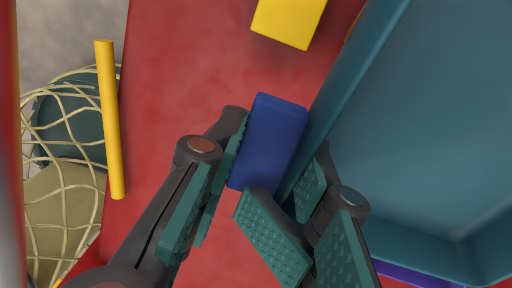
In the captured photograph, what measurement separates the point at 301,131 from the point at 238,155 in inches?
1.26

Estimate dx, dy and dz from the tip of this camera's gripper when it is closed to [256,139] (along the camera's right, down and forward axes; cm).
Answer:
(-0.1, -1.9, -0.5)

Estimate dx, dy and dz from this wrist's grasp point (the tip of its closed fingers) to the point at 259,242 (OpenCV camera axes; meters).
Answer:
(0.000, 0.027, -0.008)

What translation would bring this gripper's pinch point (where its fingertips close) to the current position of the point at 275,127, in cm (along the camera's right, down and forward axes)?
(0.7, -2.5, -0.9)

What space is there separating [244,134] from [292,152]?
0.079ft

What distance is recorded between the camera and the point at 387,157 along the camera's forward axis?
0.147 metres

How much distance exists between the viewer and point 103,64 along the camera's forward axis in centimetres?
26.4

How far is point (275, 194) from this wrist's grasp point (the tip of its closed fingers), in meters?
0.015

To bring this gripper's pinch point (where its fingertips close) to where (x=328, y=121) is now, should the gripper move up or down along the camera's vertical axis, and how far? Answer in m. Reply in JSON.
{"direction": "up", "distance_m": 0.025}

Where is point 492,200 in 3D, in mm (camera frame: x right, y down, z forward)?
(132, 32, 157)

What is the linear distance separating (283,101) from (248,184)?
4.5 cm

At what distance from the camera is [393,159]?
5.81 inches

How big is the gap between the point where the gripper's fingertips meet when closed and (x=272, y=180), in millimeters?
8

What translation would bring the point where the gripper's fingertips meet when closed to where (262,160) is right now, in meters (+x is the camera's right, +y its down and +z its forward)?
(0.002, -0.009, -0.001)

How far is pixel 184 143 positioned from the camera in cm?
9.1

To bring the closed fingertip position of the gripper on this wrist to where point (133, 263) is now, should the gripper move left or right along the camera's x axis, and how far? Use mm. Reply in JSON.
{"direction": "left", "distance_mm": 26}

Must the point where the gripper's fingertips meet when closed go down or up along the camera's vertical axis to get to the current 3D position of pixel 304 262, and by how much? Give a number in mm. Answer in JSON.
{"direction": "down", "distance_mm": 28}

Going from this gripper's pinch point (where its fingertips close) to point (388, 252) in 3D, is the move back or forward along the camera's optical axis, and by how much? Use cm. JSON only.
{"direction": "forward", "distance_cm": 1.9}

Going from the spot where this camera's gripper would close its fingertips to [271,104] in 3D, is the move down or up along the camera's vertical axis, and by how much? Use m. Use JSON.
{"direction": "up", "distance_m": 0.035}

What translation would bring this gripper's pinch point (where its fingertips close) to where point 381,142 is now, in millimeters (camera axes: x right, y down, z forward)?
(62, -18, 7)
